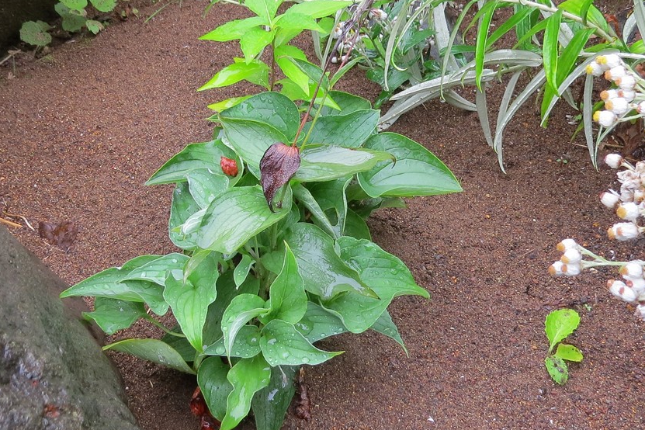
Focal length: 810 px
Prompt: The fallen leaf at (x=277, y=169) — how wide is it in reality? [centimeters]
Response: 2.1 centimeters

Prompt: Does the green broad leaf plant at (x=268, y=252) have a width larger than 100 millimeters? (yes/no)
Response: yes

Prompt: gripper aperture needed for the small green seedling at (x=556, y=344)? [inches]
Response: 1.0 inches

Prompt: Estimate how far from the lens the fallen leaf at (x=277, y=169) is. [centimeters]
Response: 49.4 centimeters

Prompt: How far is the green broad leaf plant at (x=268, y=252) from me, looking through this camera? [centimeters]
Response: 55.2 centimeters

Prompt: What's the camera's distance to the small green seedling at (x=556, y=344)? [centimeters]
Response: 60.7 centimeters

